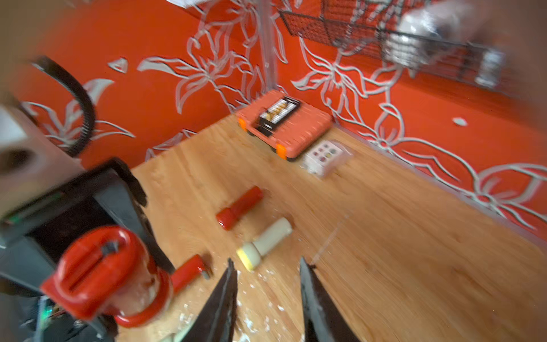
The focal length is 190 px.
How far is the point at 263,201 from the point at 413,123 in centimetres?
42.0

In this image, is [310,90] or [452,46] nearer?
[452,46]

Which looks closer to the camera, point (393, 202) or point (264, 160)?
point (393, 202)

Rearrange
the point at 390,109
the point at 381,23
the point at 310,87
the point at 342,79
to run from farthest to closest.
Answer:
the point at 310,87, the point at 342,79, the point at 390,109, the point at 381,23

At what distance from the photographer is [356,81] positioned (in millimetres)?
549

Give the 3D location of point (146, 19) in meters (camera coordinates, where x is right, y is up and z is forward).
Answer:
(-0.323, 0.368, 0.512)

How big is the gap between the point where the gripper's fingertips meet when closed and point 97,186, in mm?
147

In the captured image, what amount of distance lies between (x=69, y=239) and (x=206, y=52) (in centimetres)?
65.6

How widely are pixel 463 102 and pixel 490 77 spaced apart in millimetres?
179

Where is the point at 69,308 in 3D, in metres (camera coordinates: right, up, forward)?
(-0.088, -0.059, 0.085)

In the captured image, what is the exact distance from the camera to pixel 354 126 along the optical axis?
62.5 cm

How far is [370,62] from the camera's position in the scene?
49.6 cm

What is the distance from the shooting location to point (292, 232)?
434 mm

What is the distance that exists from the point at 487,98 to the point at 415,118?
12.3 centimetres

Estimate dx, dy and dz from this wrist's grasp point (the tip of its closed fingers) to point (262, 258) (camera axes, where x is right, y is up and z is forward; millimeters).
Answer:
(-11, -131, 311)

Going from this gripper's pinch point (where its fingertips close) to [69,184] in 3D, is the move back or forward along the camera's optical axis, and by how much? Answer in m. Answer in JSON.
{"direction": "forward", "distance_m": 0.048}

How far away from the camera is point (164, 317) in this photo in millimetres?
362

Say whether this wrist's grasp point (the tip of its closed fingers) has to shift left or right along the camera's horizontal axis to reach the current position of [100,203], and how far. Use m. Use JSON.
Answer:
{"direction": "left", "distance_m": 0.124}

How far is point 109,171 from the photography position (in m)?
0.16

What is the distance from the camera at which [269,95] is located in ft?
2.30

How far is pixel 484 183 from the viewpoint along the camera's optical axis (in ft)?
1.37

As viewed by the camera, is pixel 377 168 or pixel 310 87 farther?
pixel 310 87

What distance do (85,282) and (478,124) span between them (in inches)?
23.60

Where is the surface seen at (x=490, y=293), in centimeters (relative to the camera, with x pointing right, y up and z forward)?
(37.9, -20.2, 32.5)

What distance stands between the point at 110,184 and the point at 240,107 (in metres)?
0.73

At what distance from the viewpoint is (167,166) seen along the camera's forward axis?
0.62 meters

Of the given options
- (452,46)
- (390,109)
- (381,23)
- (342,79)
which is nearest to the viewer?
(452,46)
